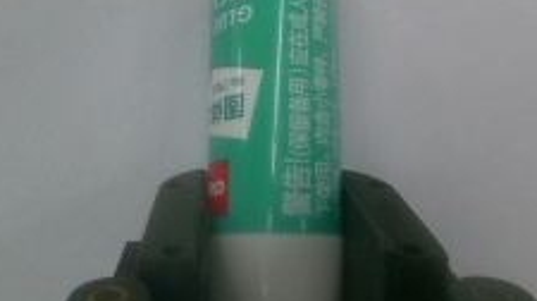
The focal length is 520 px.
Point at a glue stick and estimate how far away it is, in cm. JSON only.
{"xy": [273, 115], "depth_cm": 9.0}
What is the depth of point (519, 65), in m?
0.12
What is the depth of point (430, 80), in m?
0.12
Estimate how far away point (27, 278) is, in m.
0.12
